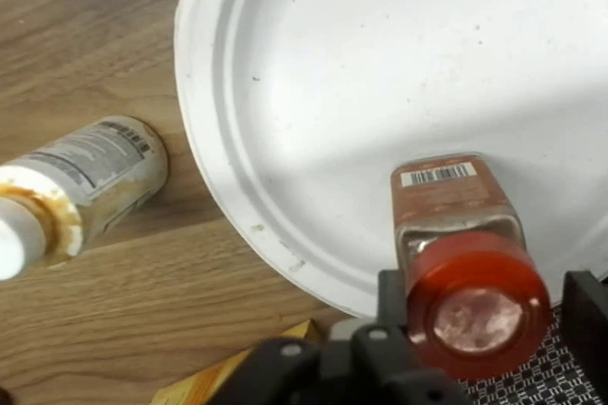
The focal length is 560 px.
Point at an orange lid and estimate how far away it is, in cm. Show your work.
Position in the image: (478, 314)
Endpoints: (479, 232), (479, 379)
Apparent size = 379 - 232 = 147 px
Real size ≈ 4.1 cm
Depth = focal length · real size / apparent size = 560 · 4.1 / 147 = 15.6 cm
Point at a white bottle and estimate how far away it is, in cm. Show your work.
Position in the image: (53, 199)
Endpoints: (35, 150), (81, 251)
Apparent size = √((81 - 35)² + (251 - 150)²) = 111 px
Real size ≈ 4.1 cm
Depth = focal length · real size / apparent size = 560 · 4.1 / 111 = 20.7 cm
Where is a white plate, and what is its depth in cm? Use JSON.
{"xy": [373, 58], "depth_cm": 24.1}
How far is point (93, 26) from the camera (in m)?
0.248
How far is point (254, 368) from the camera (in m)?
0.111
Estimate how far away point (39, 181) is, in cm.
19.8
